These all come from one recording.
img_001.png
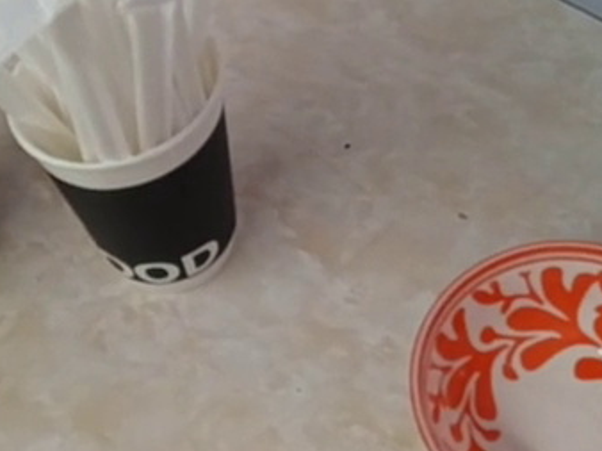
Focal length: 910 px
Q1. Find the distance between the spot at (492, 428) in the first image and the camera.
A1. 34.3 centimetres.

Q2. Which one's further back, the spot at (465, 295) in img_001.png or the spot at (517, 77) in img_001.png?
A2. The spot at (517, 77) in img_001.png.

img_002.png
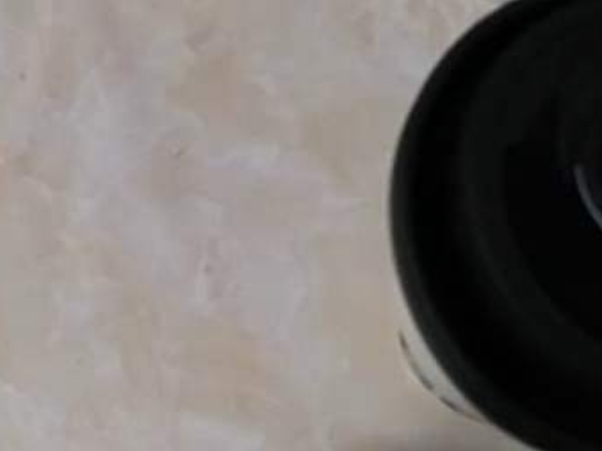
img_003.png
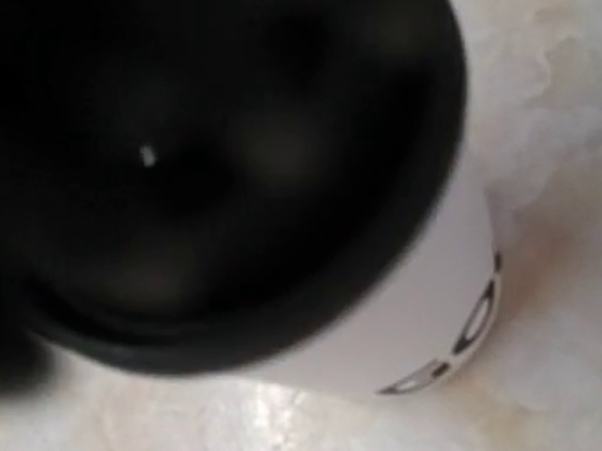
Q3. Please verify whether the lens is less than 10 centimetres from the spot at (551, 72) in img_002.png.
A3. No.

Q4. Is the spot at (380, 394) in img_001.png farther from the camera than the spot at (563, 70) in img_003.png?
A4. Yes.

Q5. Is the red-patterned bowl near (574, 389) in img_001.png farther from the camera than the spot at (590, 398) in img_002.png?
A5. Yes.

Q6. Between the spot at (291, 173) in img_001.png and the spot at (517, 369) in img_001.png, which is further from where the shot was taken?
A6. The spot at (291, 173) in img_001.png.

